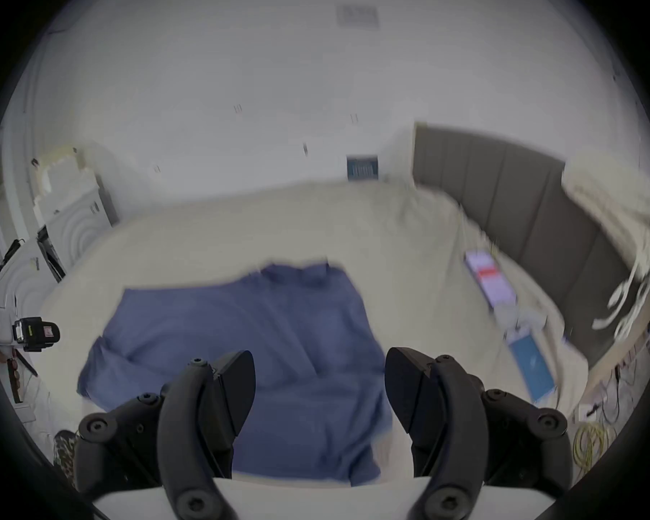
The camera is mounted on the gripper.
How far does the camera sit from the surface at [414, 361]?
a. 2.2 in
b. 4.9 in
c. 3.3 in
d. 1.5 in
c.
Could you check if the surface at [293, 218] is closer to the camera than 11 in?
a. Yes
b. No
b.
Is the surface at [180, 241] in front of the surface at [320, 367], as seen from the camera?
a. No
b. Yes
a.
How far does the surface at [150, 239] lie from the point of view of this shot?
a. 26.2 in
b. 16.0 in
a.
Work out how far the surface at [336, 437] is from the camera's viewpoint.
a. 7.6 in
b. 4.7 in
a.
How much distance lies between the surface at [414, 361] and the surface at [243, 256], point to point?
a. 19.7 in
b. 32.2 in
a.
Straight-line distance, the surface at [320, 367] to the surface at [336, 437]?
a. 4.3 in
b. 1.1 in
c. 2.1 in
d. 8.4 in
a.
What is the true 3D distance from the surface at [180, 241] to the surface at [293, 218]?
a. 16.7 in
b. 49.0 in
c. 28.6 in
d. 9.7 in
a.
